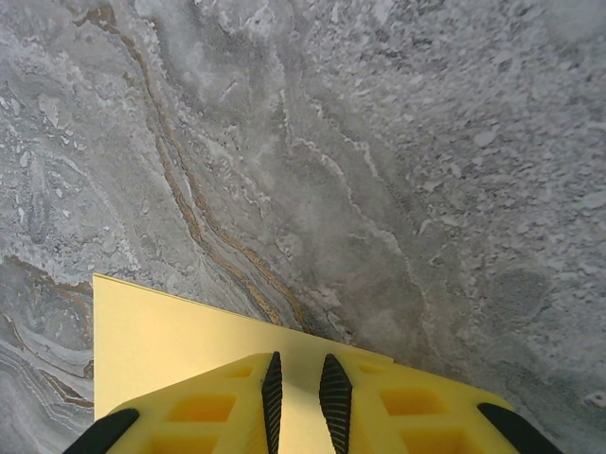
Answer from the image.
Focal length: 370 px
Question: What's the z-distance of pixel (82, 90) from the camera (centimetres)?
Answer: It's about 10.8 cm away.

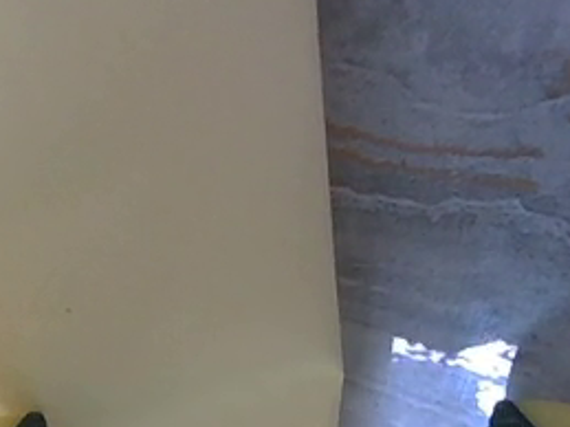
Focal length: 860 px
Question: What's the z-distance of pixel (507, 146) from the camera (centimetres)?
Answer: It's about 9.0 cm away.

